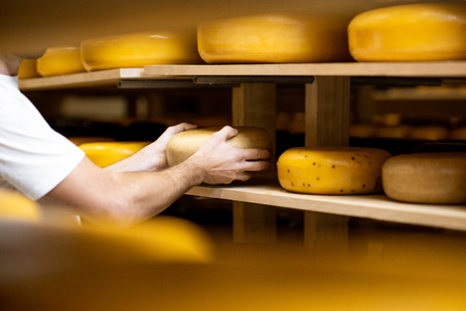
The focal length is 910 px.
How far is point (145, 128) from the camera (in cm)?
317.9
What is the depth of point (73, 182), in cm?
209.0
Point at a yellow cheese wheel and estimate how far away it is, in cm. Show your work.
Pixel: (273, 39)
Edge pixels: (198, 40), (346, 37)
Size in the image = √((346 - 198)² + (40 - 37)²) = 148 px
Actual size ≈ 35.0 cm
Distance from the camera = focal length × actual size / size in the image = 910 × 35.0 / 148 = 215.2 cm
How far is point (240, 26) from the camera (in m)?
2.151
